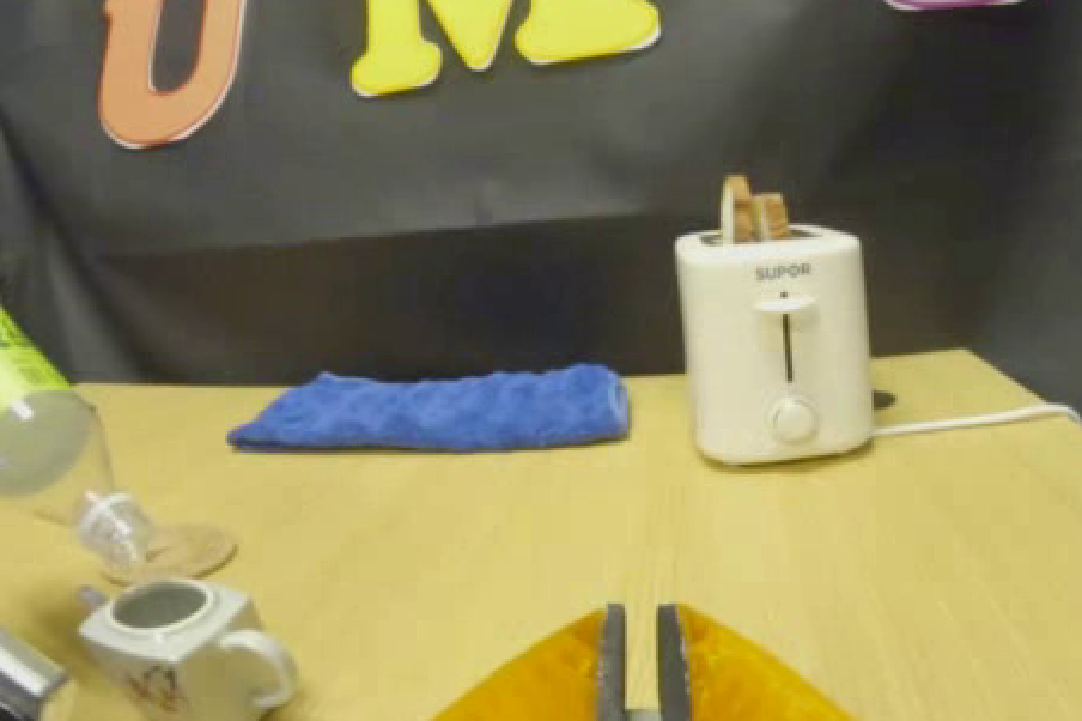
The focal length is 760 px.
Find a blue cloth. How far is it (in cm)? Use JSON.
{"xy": [556, 408], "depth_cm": 64.2}
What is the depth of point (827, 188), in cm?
69.8
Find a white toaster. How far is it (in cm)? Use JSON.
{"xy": [769, 288], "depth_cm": 48.5}
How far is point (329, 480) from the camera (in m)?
0.525
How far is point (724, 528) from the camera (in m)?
0.415
